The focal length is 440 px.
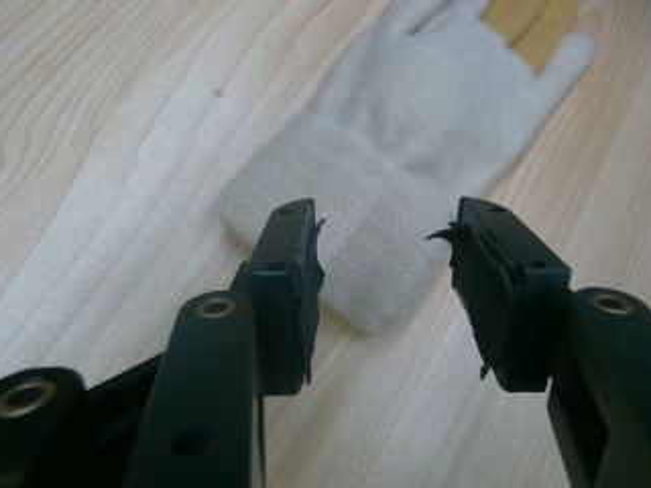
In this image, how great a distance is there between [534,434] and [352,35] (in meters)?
0.180

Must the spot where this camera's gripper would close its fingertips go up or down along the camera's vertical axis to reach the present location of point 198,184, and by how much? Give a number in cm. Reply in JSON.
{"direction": "up", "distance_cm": 2.4}

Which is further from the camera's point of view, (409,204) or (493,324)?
(409,204)

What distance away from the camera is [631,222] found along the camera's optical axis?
0.610 ft

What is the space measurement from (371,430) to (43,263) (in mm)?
121

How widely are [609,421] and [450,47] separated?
0.148 meters

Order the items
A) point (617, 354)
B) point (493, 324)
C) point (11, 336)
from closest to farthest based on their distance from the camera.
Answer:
point (617, 354) → point (493, 324) → point (11, 336)

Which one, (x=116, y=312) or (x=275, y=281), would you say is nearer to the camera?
(x=275, y=281)

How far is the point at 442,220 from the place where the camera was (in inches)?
6.25

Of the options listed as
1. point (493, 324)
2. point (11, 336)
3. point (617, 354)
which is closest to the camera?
point (617, 354)

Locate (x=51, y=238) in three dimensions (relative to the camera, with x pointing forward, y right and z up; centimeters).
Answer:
(15.4, -9.1, 0.2)

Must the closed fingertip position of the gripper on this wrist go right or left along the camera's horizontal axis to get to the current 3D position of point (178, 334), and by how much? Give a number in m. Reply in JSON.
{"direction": "left", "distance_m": 0.041}

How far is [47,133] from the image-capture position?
0.166m

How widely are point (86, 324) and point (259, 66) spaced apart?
4.65 inches

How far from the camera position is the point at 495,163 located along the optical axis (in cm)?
17.7

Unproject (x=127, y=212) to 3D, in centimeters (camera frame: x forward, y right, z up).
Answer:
(16.0, -6.9, 1.1)

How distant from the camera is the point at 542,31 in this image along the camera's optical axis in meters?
0.196

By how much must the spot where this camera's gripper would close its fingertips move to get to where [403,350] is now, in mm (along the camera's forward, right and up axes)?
(46, 10, -36)

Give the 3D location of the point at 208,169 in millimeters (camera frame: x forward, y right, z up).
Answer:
(169, -43, 28)

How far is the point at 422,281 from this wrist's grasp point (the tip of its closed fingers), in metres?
0.049

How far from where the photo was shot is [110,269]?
0.153 metres

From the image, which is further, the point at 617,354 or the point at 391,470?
the point at 391,470

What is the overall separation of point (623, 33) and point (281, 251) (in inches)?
9.63

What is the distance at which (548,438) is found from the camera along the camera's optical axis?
6.02 inches

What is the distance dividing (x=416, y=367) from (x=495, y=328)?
0.074 meters

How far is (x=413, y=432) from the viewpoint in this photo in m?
0.148

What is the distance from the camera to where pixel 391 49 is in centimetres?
16.5
